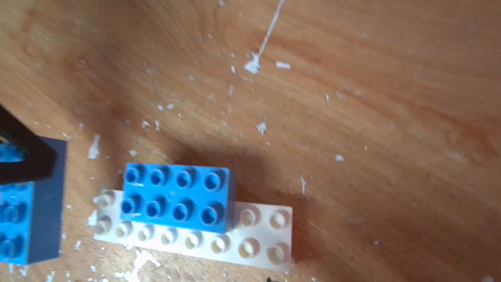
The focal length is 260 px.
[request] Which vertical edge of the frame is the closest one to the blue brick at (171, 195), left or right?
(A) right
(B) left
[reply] B
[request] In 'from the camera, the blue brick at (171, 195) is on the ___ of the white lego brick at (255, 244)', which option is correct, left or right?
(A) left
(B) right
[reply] A
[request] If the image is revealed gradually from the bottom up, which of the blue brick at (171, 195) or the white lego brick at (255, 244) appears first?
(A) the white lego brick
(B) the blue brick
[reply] A
